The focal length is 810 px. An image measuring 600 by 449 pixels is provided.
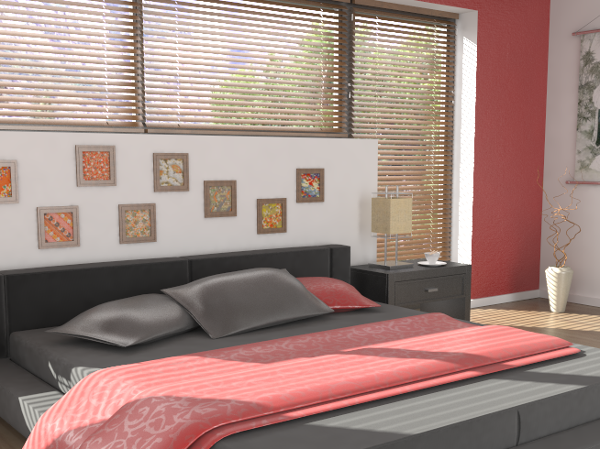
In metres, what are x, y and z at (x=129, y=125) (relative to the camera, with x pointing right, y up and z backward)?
(-0.91, 0.53, -4.43)

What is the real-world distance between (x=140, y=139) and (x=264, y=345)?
1.50 meters

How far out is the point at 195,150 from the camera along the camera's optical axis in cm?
437

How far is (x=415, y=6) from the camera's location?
220 inches

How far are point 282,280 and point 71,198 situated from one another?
3.62ft

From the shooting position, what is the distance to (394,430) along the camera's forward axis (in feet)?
7.49

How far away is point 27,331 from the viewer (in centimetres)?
365

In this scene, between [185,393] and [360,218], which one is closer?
[185,393]

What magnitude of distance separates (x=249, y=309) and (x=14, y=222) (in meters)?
1.19

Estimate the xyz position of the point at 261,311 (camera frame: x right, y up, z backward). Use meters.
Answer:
(-0.18, -0.39, -3.66)

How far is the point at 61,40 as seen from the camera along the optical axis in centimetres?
426

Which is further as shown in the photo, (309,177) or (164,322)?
(309,177)

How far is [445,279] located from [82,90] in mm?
2357

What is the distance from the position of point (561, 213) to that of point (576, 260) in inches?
15.1

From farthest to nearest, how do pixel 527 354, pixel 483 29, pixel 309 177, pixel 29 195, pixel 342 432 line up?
pixel 483 29, pixel 309 177, pixel 29 195, pixel 527 354, pixel 342 432

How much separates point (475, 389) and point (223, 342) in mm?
1168

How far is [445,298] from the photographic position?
4943mm

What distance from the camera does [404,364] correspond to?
9.24ft

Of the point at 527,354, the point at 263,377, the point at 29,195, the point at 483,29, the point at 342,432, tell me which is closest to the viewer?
the point at 342,432

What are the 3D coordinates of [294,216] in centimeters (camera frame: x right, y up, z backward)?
(-3, 4, -478)

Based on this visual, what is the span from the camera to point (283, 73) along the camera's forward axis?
5079 millimetres

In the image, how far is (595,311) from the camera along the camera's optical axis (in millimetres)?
5748

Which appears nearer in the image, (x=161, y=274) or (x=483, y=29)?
(x=161, y=274)
